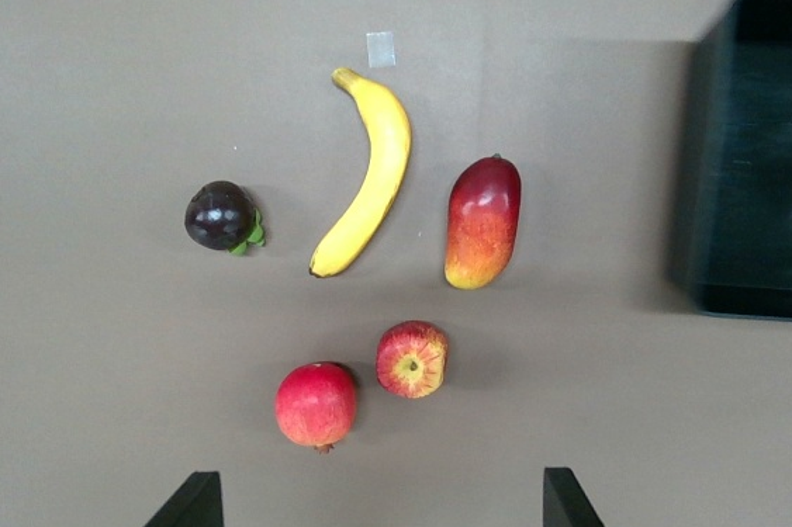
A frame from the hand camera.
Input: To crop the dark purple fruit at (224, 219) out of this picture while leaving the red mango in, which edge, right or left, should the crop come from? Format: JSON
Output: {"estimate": "left"}
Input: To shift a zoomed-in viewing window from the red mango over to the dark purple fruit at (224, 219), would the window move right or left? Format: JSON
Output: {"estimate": "left"}
